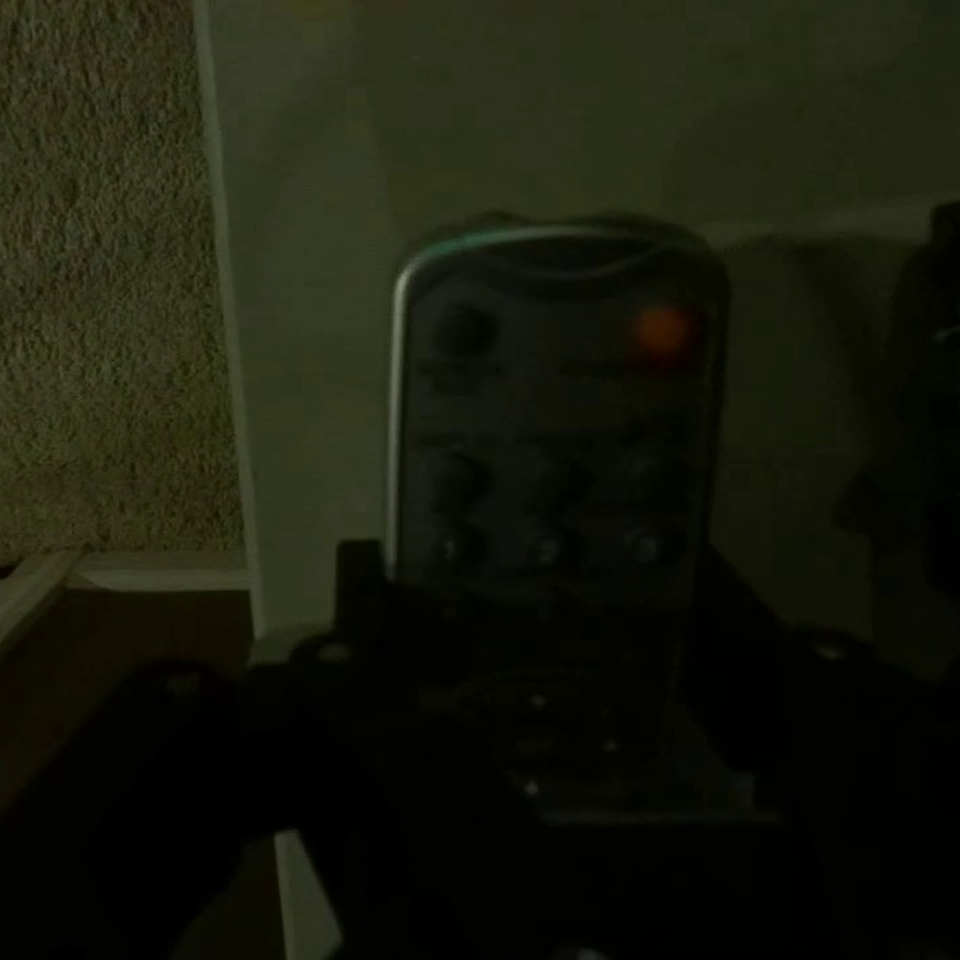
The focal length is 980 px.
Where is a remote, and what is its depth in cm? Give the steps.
Position in the image: (555, 315)
Edge pixels: (387, 508), (707, 519)
Span in the image = √((707 − 387)² + (519 − 508)²) = 320 px
Physical span ≈ 4.6 cm
Distance = focal length × physical span ÷ span in the image = 980 × 4.6 ÷ 320 = 14.1 cm
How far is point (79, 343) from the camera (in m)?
0.918
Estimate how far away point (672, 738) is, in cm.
15.3
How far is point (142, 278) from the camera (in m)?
0.899
